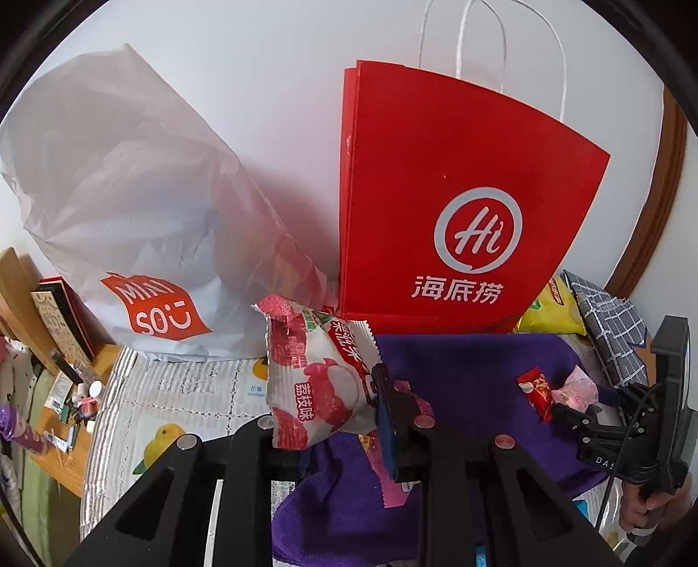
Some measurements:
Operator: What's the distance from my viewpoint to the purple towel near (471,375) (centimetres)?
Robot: 26.8 cm
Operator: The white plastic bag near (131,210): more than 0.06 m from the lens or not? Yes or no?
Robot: yes
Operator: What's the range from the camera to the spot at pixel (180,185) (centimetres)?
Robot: 12.5 cm
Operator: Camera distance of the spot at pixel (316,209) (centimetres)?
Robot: 30.6 cm
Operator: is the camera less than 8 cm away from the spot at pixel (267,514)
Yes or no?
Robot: yes
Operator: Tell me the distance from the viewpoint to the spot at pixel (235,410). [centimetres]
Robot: 23.2 cm
